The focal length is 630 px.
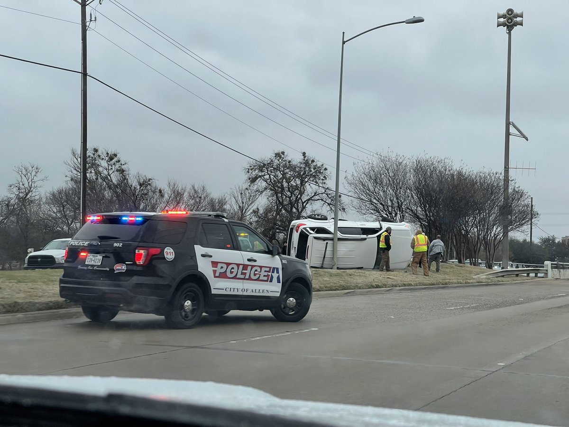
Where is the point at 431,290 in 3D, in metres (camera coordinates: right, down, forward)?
(4.91, 2.58, 21.03)

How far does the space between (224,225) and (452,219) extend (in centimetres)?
3147

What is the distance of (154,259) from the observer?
30.4 feet

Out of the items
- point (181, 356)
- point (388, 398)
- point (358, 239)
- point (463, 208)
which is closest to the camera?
point (388, 398)

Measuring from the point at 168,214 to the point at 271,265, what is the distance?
7.21 feet

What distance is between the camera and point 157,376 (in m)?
6.10

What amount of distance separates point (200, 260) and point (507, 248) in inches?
1159

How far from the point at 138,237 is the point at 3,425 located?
23.7 ft

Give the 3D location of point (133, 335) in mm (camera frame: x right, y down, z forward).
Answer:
(-2164, 1755, 9031)

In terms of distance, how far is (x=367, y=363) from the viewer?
23.4 ft

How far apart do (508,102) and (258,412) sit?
37225 millimetres

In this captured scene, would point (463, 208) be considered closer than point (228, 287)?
No

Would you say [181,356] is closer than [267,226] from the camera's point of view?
Yes

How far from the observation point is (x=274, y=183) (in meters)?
55.2

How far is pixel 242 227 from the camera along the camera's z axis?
10938 mm

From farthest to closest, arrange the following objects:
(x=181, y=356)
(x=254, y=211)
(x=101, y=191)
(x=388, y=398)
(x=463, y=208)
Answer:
(x=254, y=211)
(x=101, y=191)
(x=463, y=208)
(x=181, y=356)
(x=388, y=398)

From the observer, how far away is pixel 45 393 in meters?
2.30

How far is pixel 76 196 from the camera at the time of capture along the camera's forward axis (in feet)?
178

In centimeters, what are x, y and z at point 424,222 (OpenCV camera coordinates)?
(930, 61, 4172)

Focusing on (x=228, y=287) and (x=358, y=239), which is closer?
(x=228, y=287)

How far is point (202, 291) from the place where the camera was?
32.6ft

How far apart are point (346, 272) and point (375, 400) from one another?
17.0 m

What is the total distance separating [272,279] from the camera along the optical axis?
1096cm
